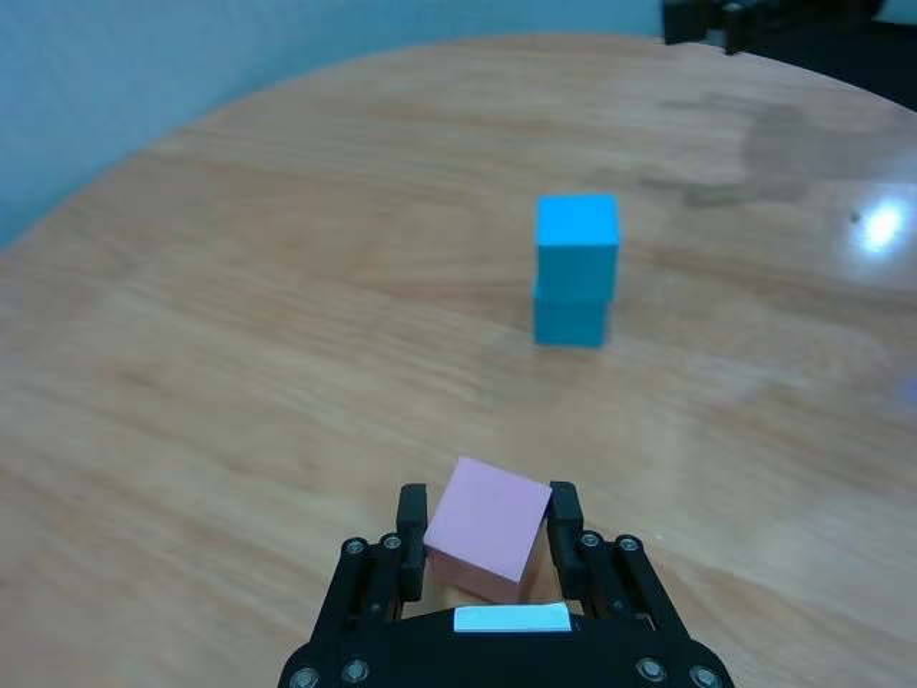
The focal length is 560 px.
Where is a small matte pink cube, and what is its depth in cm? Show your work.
Location: (485, 523)
Endpoints: (464, 589), (506, 471)
Size in the image = √((506 − 464)² + (589 − 471)²) = 125 px
Physical size ≈ 3.9 cm
Depth = focal length × physical size / size in the image = 560 × 3.9 / 125 = 17.5 cm
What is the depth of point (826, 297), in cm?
24.8
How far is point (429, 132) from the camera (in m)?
0.382
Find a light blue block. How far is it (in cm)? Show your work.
Location: (578, 232)
Endpoints: (578, 195), (578, 300)
Size in the image = 300 − 195 = 105 px
Physical size ≈ 4.1 cm
Depth = focal length × physical size / size in the image = 560 × 4.1 / 105 = 21.9 cm
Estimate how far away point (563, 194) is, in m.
0.322
